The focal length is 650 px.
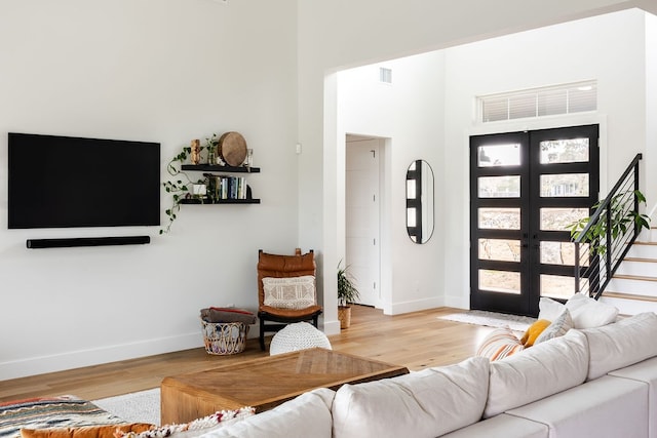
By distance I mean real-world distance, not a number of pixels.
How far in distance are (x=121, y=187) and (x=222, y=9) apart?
2055 mm

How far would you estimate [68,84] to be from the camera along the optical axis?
213 inches

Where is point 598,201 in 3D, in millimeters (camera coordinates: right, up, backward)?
(3034, 196, -7328)

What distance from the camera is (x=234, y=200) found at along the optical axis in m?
6.37

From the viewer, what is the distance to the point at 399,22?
596 cm

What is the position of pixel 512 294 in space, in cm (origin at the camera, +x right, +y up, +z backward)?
(230, -95, -816)

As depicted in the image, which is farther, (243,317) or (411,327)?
(411,327)

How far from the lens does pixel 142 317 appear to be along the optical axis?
19.4 feet

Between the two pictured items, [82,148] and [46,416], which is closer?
[46,416]

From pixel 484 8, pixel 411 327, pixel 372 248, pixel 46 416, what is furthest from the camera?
pixel 372 248

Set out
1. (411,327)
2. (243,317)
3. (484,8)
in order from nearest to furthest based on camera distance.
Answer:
(484,8)
(243,317)
(411,327)

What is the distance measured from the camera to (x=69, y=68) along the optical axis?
5.41m

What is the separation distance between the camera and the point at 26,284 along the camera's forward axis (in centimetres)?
522

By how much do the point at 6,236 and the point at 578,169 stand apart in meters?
5.96

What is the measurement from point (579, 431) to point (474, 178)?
6453 millimetres

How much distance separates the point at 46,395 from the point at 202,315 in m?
1.69

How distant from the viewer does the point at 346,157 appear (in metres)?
9.10

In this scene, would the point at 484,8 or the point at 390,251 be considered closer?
the point at 484,8

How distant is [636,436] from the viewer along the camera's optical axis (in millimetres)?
2635

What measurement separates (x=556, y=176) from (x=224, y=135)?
157 inches

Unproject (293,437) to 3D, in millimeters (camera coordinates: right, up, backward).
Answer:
(-95, -586, -1752)

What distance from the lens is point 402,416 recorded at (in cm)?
195

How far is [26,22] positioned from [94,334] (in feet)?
8.62
